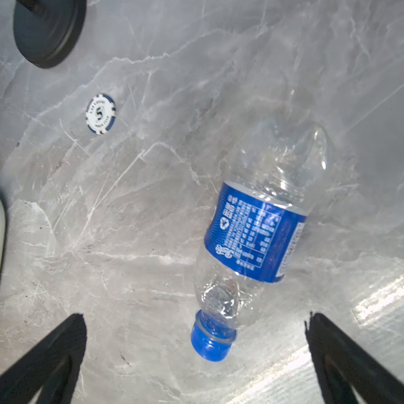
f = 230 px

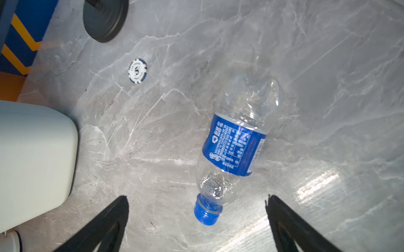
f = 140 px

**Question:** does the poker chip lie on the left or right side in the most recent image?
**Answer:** Left.

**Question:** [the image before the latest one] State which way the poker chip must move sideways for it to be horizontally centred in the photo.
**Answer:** Right.

